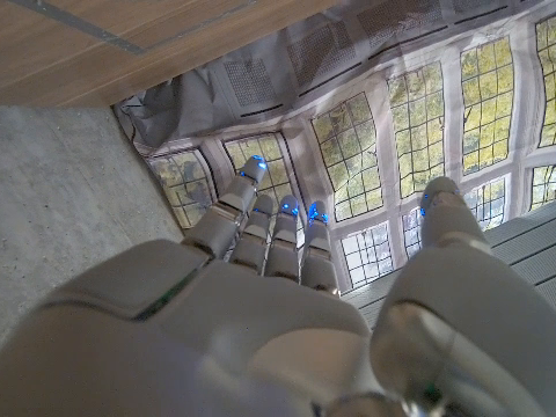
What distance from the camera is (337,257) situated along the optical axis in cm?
89.6

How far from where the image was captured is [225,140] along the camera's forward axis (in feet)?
2.43

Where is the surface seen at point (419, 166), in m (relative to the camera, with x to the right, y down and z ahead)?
(0.455, -0.125, 0.774)

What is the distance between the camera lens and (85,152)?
623 millimetres

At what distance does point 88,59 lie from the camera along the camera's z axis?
439 mm

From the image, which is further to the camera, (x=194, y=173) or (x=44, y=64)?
(x=194, y=173)

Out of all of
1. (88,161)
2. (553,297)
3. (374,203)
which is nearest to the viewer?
(88,161)

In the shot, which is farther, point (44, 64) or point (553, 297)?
point (553, 297)

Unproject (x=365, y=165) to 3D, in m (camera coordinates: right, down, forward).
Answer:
(0.268, -0.121, 0.756)

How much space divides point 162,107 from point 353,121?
527 mm

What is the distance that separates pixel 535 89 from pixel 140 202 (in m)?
1.21

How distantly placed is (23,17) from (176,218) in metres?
0.60

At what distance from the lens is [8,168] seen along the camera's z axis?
45.2 centimetres

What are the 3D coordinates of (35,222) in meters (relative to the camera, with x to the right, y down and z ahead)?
(-0.376, 0.022, 0.454)

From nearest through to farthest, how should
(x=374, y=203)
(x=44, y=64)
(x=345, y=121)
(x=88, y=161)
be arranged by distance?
(x=44, y=64)
(x=88, y=161)
(x=345, y=121)
(x=374, y=203)

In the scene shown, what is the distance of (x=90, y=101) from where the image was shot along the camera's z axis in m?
0.64

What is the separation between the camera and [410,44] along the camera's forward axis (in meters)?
0.66

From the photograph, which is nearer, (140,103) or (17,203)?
(17,203)

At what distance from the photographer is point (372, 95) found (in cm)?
68.4

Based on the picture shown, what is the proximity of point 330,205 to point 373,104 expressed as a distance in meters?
0.29

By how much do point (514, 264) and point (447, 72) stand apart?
157.5 centimetres

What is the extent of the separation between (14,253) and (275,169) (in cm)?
54.1

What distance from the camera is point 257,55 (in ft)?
2.37
